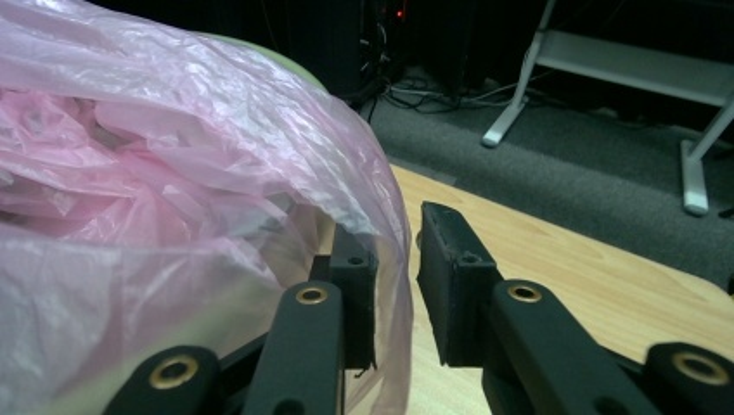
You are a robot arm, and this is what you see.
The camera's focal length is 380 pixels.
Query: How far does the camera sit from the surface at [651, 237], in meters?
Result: I'd estimate 1.279m.
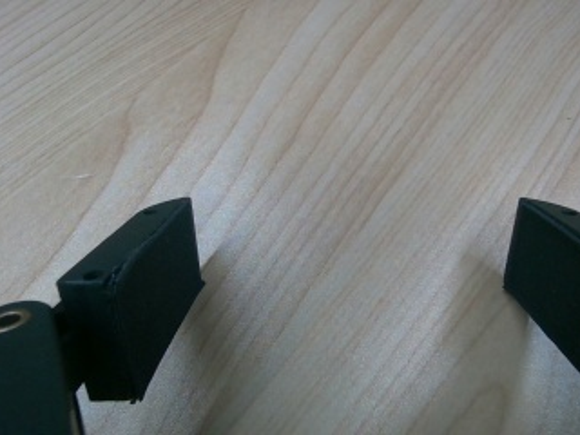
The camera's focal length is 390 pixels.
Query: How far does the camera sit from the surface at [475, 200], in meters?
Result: I'd estimate 0.110m.
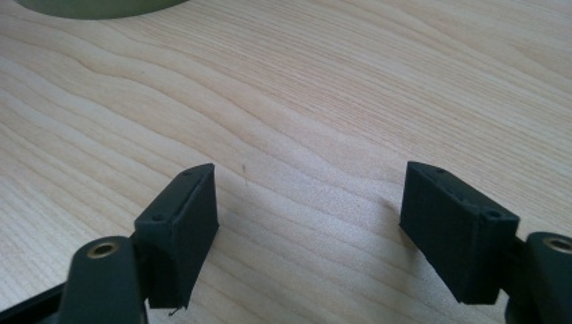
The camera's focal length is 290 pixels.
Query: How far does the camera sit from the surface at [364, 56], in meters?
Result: I'd estimate 0.150m.
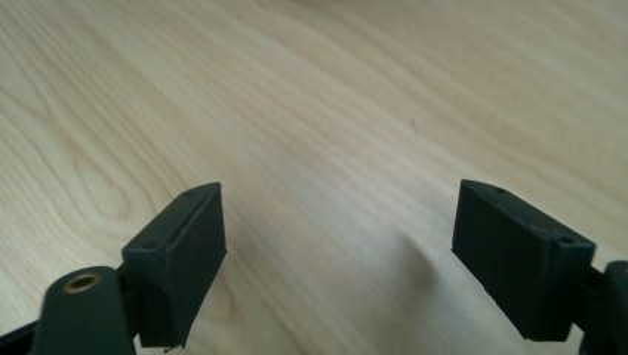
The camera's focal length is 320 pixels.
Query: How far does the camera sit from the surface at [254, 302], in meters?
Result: I'd estimate 0.101m.
